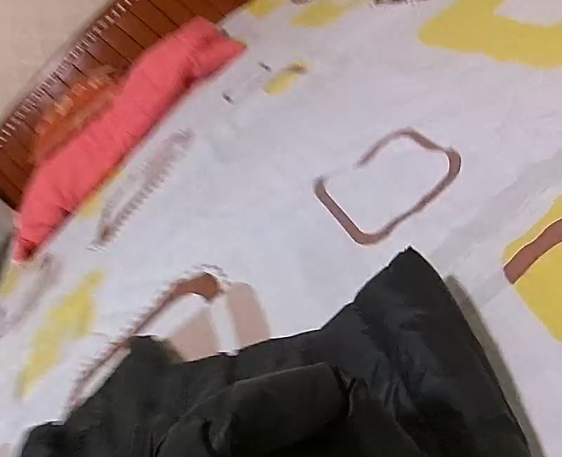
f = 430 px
What's the depth of the spot at pixel (91,161) in this frame? ~110.8 centimeters
What depth does the camera see the spot at pixel (479,30) at? ~42.6 centimeters
How far is the spot at pixel (299,173) from me, looking through this camera? ~45.6 centimeters
Work out how far the spot at pixel (72,205) is from the camera's viewpoint. ~110.6 centimeters
does the camera sit more than 21 centimeters from the spot at pixel (151,302)
(Y/N) Y
